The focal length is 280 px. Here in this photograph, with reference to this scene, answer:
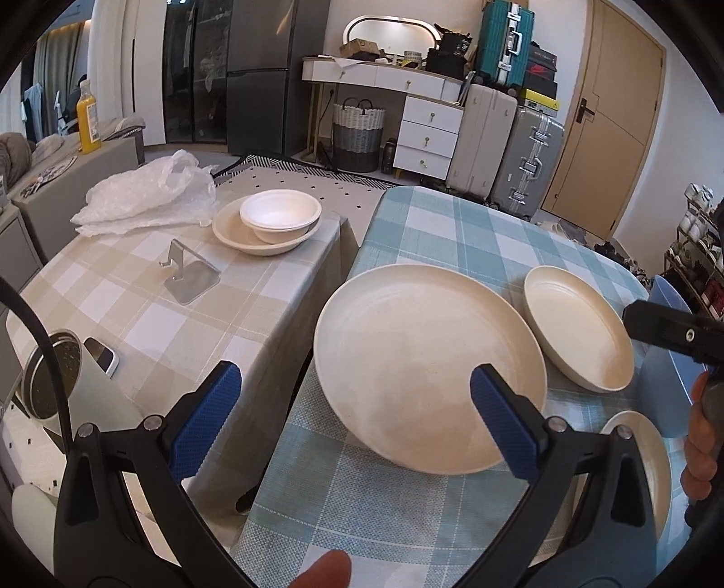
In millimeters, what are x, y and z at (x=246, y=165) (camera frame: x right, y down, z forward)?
(-895, -977, 2052)

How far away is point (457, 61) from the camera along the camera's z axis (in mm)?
1435

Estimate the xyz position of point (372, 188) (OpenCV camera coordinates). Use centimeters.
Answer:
(13.9, -68.3, 193.8)

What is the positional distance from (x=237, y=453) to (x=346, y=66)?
2.286 m

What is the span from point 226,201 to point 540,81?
2.308 meters

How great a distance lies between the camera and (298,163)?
2145mm

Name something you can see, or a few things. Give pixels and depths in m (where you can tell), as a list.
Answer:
- round tin (49,370)
- teal checked table (452,225): 0.502 m
- blue bowl (665,385)
- metal phone stand (190,276): 0.458 m
- white bowl (281,215): 0.578 m
- cream plate (235,235): 0.529 m

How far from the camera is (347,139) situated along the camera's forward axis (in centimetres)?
200.5

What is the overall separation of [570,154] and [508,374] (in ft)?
9.634

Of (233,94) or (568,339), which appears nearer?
(568,339)

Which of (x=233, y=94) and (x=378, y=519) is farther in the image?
(x=233, y=94)

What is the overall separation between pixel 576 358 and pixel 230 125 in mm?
2763

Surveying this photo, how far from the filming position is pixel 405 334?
0.955 ft

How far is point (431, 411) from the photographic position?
8.96 inches

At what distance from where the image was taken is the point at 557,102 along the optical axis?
135.9 cm

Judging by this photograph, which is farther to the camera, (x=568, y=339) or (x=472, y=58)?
(x=472, y=58)

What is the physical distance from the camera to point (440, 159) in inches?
75.91

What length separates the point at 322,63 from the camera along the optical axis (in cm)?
164.1
